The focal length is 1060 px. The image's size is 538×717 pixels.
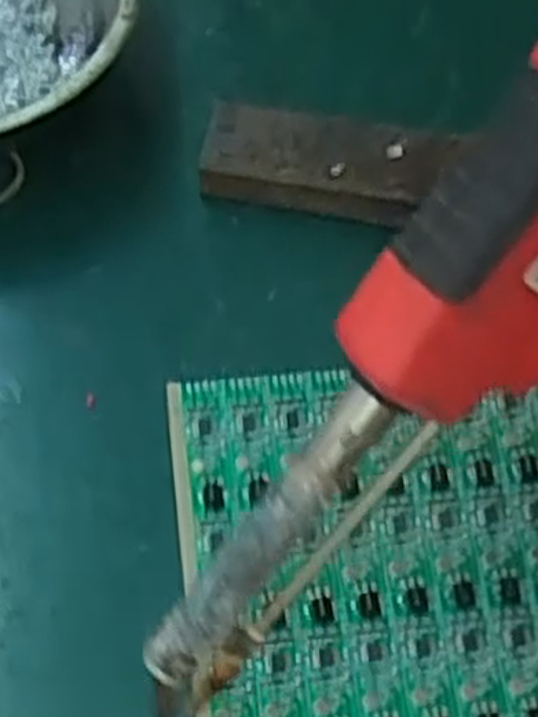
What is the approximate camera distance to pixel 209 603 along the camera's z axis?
0.237 m

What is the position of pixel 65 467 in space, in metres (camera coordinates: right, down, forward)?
(-0.061, 0.032, 0.313)

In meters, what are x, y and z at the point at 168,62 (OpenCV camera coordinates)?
(-0.037, -0.105, 0.402)

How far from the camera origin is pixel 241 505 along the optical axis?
0.312 metres

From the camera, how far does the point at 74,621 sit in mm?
289

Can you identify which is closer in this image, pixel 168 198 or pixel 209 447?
pixel 209 447

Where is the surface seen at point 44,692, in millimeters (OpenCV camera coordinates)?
(-61, 90, 278)

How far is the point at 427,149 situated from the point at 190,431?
0.123m

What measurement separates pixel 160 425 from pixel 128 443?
11mm

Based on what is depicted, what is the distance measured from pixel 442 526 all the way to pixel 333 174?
0.122 meters

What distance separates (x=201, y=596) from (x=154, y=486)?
0.259ft

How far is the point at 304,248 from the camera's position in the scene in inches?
14.27

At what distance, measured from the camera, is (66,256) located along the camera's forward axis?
1.166 ft

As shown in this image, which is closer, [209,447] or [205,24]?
[209,447]

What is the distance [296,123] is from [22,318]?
4.45 inches

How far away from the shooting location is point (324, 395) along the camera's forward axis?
1.090 ft

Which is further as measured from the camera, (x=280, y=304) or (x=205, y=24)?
(x=205, y=24)

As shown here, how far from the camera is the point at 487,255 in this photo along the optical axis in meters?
0.205

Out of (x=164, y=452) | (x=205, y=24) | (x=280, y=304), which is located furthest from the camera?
(x=205, y=24)

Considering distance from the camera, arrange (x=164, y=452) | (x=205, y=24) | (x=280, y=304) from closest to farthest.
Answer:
(x=164, y=452), (x=280, y=304), (x=205, y=24)

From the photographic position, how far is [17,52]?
39.1cm

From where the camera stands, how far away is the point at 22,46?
39.3 cm

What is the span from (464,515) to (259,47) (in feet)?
0.634
